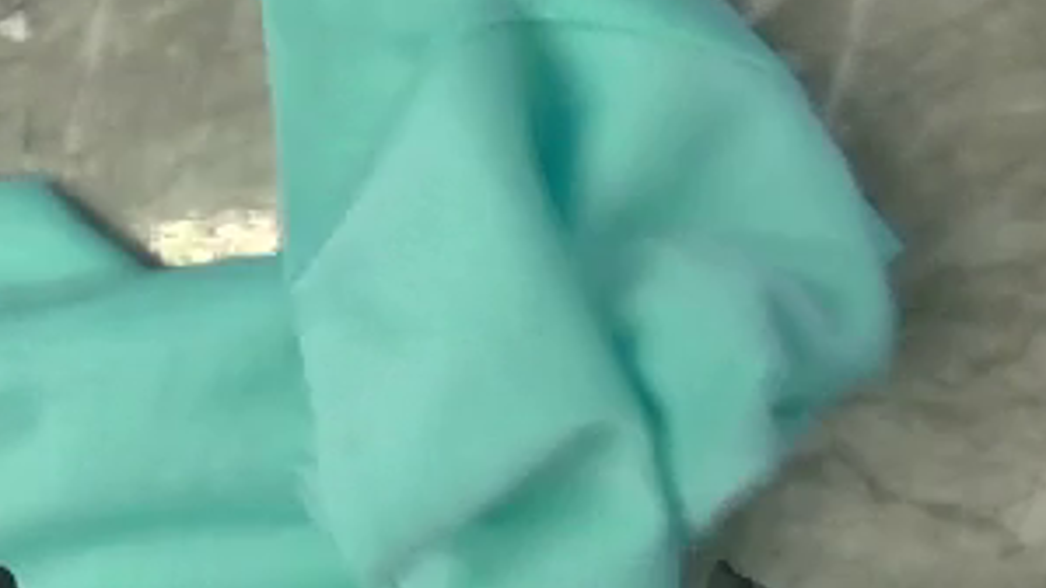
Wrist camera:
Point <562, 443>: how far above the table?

It's 62 mm up.

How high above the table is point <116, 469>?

It's 42 mm up.

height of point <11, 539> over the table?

Its height is 40 mm.

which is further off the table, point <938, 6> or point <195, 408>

It's point <195, 408>.

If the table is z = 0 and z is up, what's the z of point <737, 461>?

It's 51 mm up.

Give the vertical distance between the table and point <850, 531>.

Its height is 0 mm.

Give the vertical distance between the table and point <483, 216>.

Its height is 65 mm.

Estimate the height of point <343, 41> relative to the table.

It's 28 mm up.

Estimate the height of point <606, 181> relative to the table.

Its height is 42 mm.

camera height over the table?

It's 299 mm up.

